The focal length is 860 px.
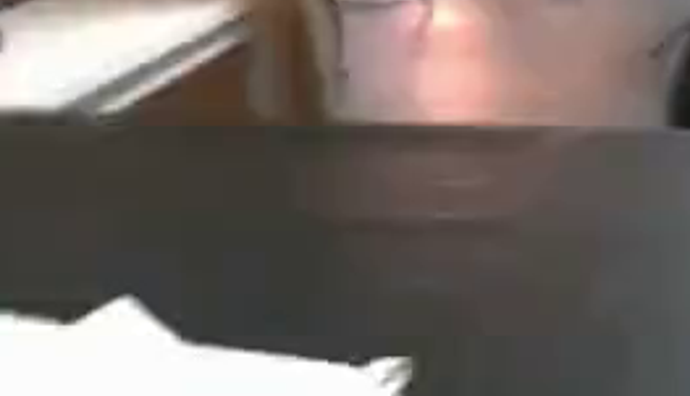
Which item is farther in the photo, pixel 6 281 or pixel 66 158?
pixel 66 158

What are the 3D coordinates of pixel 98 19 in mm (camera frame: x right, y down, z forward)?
(-353, -255, 1268)

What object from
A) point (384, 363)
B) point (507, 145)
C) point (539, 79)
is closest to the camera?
point (384, 363)

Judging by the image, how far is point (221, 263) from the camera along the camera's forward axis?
503 mm

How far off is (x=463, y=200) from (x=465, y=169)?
0.05 meters

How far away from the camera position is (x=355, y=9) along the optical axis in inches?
185.23

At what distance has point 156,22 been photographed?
46.99 inches

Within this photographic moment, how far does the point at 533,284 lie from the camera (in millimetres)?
432

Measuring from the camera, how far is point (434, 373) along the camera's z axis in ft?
1.23

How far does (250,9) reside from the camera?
4.164ft

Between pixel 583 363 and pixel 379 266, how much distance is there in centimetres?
14.1

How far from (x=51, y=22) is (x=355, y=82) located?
2.36 metres

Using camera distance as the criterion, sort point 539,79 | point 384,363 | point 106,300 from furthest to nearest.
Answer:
point 539,79 → point 106,300 → point 384,363

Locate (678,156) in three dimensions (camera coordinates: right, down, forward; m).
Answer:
(0.219, -0.027, 0.550)

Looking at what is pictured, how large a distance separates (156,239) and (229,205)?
0.186 ft

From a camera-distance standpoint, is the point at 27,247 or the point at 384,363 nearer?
the point at 384,363

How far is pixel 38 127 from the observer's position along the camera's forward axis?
783 mm

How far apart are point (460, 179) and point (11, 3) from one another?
3.688 ft

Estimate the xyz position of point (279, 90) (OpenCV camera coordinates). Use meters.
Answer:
(-0.099, -0.165, 1.351)

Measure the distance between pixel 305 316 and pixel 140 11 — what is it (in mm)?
939

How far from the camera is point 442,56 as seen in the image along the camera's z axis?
3.75 metres

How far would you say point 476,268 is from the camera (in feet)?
1.49
